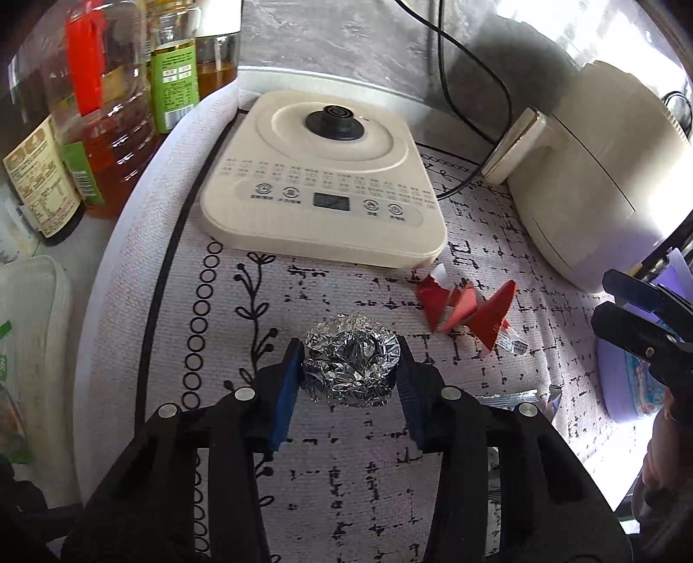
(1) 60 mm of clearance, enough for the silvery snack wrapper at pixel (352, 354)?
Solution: Yep
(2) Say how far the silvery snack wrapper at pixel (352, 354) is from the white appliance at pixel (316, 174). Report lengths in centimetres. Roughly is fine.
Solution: 13 cm
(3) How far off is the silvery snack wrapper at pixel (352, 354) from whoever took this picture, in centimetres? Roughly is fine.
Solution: 11 cm
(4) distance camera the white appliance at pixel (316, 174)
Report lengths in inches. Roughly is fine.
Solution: 7 in
